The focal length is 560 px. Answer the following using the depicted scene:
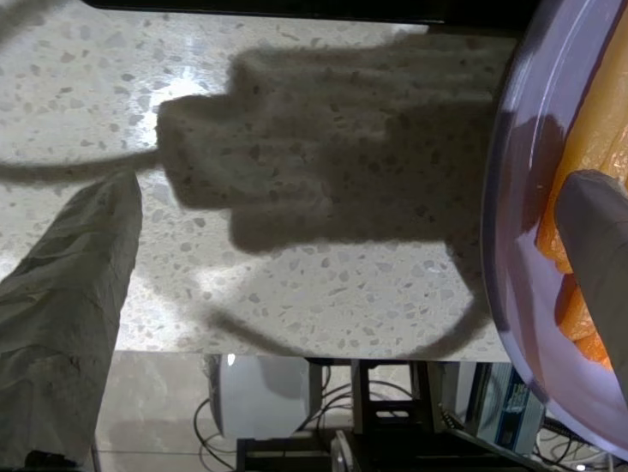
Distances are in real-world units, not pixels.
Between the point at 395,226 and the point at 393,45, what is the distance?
0.048m

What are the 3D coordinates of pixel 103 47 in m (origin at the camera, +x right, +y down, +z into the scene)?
(-0.052, -0.046, 0.134)

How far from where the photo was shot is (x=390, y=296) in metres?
0.166

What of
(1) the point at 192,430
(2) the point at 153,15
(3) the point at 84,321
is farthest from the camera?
(1) the point at 192,430

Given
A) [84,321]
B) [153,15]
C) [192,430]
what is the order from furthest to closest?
[192,430], [153,15], [84,321]

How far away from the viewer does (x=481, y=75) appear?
138mm

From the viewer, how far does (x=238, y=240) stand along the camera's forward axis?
15.8 centimetres

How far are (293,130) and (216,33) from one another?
0.030m

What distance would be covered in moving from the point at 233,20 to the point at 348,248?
0.068 meters

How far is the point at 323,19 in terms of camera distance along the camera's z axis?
12.8 centimetres

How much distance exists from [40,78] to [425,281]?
0.116 meters

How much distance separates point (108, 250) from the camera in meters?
0.102

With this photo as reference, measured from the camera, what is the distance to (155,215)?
0.506 feet

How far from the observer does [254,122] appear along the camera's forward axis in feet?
0.467

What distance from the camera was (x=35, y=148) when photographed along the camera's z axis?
0.474 ft

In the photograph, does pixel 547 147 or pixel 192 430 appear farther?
pixel 192 430

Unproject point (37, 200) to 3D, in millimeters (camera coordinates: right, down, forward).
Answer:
(-76, -10, 151)

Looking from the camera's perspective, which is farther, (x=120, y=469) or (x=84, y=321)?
(x=120, y=469)

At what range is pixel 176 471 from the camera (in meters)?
1.415

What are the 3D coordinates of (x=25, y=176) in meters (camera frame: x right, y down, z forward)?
(-0.078, -0.016, 0.148)

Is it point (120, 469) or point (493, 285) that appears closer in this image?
point (493, 285)

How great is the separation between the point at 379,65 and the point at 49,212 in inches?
3.83

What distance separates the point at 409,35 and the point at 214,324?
0.325 feet
